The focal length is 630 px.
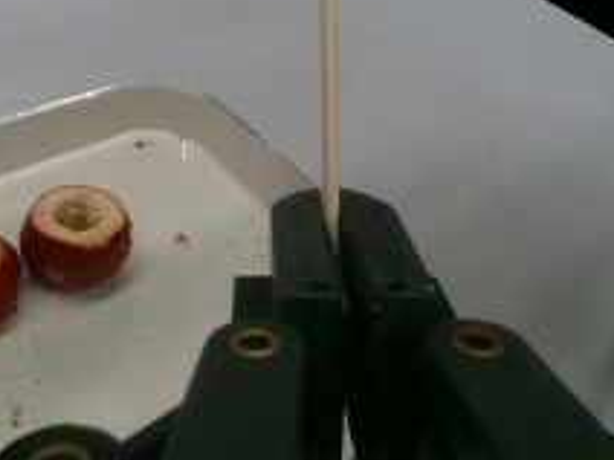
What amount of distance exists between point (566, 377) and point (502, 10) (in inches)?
11.64

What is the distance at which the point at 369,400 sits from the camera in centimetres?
7.7

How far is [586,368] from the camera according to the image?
223 mm

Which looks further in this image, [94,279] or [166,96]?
[166,96]

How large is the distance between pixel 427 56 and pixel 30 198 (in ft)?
0.778

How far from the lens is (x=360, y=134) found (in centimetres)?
28.2

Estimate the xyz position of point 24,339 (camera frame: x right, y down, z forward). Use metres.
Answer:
(-0.076, 0.030, 0.164)

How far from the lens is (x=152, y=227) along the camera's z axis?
0.204 m

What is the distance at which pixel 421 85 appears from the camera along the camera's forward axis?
1.077ft

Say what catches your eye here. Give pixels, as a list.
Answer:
- skewer (328, 36)

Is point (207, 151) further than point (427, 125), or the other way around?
point (427, 125)

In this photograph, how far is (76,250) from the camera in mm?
166

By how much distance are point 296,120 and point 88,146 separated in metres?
0.094

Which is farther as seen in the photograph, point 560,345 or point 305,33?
point 305,33

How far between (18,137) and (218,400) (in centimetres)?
17.1

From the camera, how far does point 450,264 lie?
239 millimetres

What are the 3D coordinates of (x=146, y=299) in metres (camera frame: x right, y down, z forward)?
(-0.048, 0.021, 0.185)

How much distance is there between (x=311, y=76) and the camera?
0.303 m
